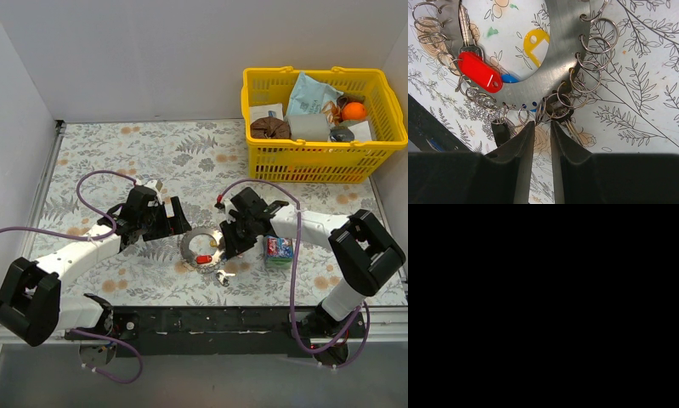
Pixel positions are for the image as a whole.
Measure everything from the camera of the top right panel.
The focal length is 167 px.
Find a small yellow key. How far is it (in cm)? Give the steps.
Location: (535, 44)
Opposite edges: (529, 58), (541, 29)
Size in pixels = sqrt((541 - 529)**2 + (58 - 29)**2) = 31 px
True size ~ 2.4 cm
Depth = focal length * true size / size in pixels = 167 * 2.4 / 31 = 12.9 cm
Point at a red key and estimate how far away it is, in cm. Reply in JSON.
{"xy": [477, 72], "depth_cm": 15.1}
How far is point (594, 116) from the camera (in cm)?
13.8
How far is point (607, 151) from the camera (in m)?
0.148
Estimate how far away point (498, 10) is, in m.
0.129
